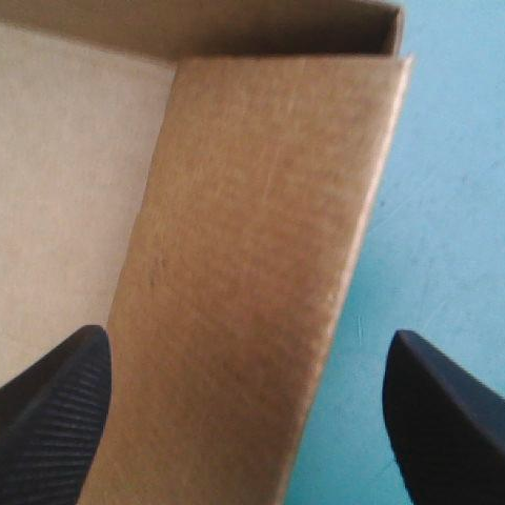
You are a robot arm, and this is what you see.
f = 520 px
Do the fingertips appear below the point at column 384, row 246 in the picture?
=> Yes.
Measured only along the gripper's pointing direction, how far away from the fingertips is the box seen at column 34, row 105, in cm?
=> Close to 12.8 centimetres.
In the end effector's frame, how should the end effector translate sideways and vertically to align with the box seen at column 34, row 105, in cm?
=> It's 9.2 centimetres to the left and 4.3 centimetres up in the gripper's frame.
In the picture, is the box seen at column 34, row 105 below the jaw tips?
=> No.
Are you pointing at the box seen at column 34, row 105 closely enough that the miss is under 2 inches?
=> No
